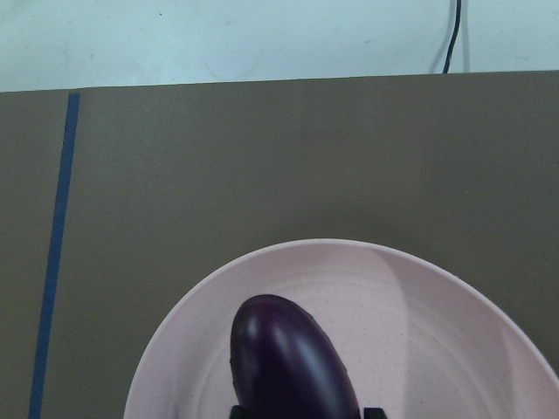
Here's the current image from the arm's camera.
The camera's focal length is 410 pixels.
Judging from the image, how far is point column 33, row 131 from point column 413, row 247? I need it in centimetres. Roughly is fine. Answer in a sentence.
Measured point to point, point column 33, row 131 and point column 413, row 247 are 29 centimetres apart.
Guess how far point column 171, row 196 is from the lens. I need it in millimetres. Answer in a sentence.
From where the picture was taken, point column 171, row 196 is about 278 millimetres away.
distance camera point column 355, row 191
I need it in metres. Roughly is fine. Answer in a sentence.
Point column 355, row 191 lies at roughly 0.25 metres from the camera.
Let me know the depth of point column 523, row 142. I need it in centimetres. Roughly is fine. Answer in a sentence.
Point column 523, row 142 appears at a camera distance of 23 centimetres.
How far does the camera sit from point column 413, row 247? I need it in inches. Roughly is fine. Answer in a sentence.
Relative to the camera, point column 413, row 247 sits at a depth of 9 inches.
